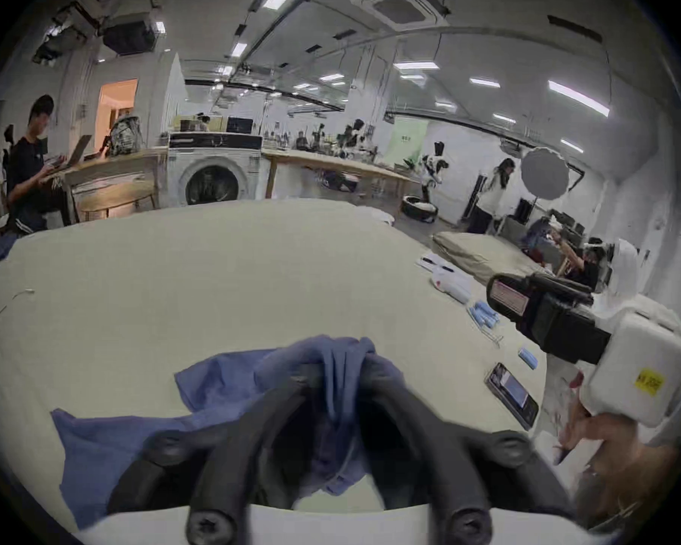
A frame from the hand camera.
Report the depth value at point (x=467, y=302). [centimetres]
55.5 centimetres or so.
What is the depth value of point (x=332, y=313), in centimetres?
Looks like 40.3 centimetres.
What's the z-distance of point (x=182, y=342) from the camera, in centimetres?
25.5 centimetres from the camera.
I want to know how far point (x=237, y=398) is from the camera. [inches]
I'd say 8.7 inches.
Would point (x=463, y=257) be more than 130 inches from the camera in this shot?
no
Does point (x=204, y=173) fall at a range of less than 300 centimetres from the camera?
yes
